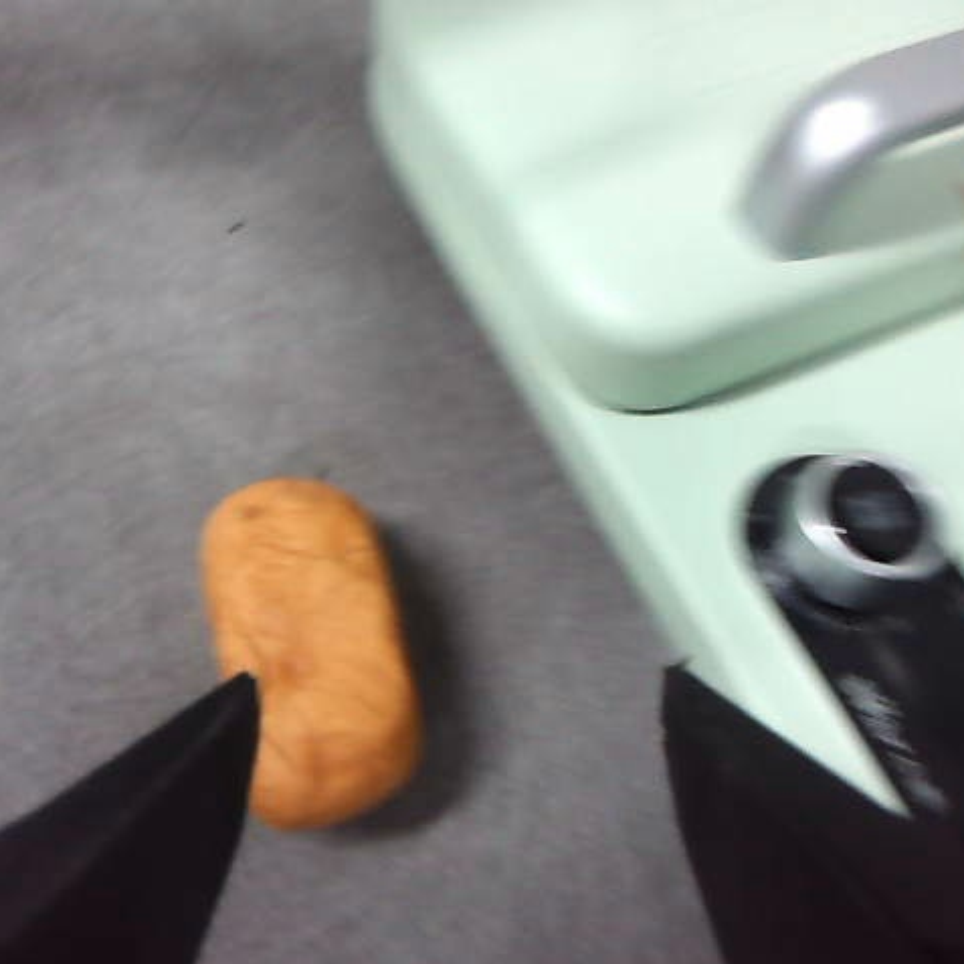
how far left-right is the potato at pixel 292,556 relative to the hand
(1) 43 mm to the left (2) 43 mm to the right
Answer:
1
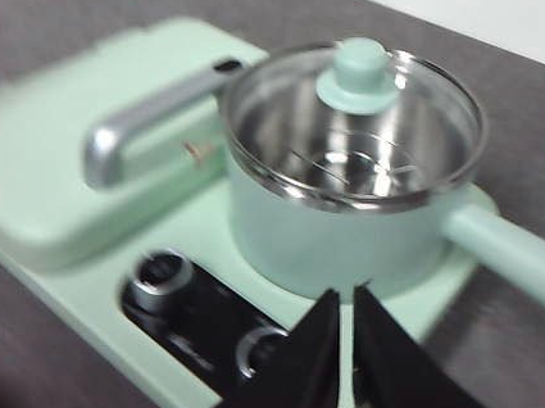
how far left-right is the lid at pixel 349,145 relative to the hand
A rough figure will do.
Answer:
4 mm to the right
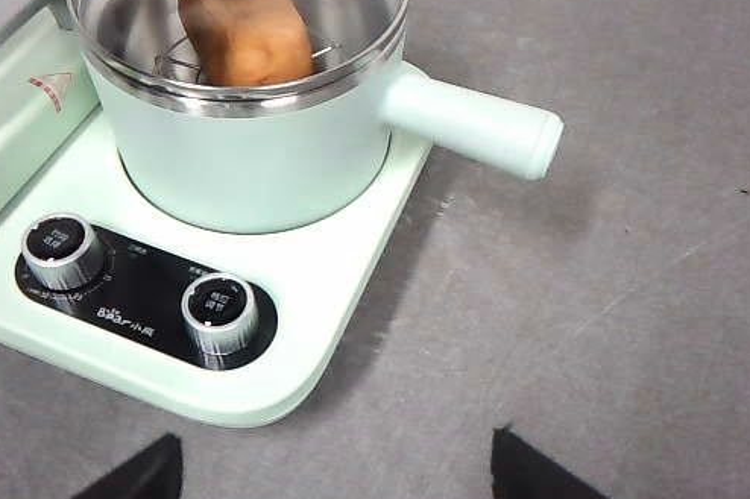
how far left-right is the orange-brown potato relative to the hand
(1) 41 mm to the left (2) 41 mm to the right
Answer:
1
